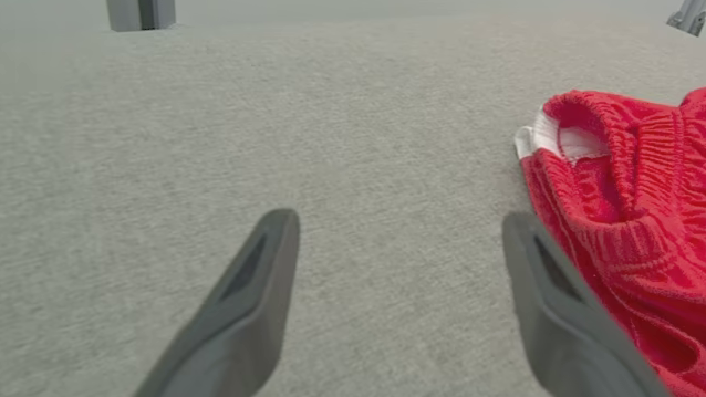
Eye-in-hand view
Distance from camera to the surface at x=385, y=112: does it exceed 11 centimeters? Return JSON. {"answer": true}
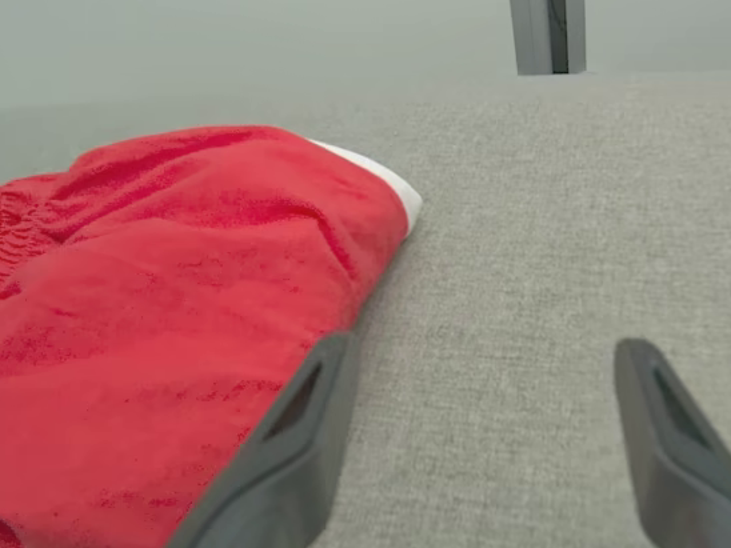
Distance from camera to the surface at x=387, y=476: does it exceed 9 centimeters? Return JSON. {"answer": true}
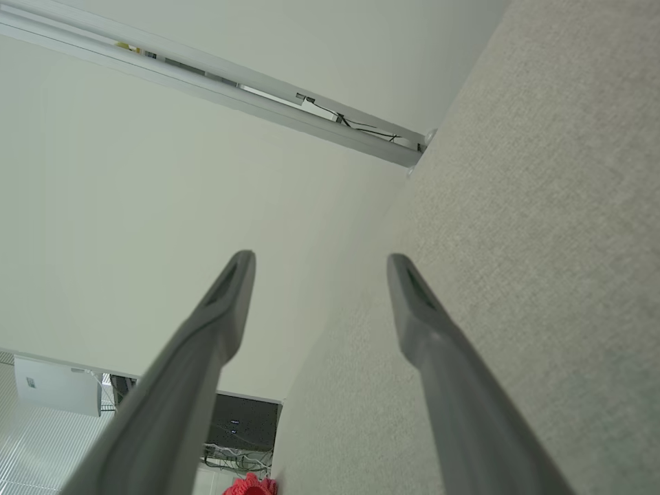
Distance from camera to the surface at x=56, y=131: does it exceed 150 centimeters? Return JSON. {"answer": false}
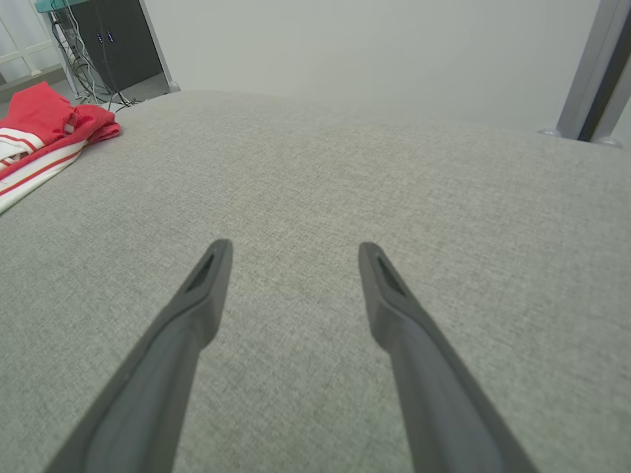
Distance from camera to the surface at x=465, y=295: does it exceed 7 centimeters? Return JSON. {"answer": true}
